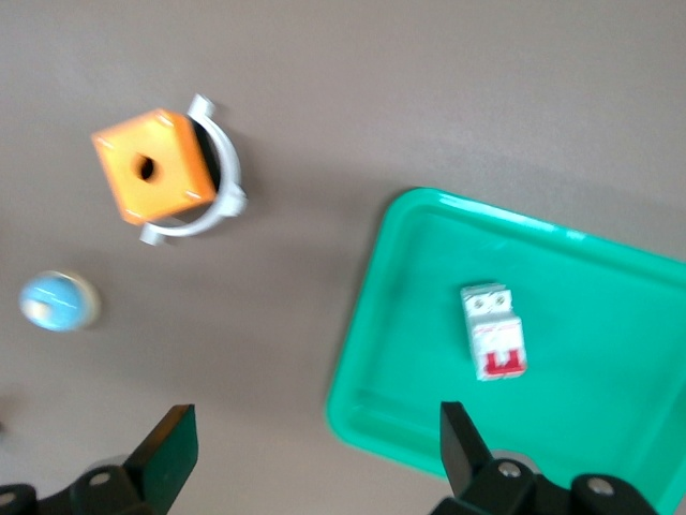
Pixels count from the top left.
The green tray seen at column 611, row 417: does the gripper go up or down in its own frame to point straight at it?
Down.
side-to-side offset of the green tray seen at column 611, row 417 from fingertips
26.8 centimetres to the right.
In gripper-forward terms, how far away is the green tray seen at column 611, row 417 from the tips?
About 21.6 centimetres.
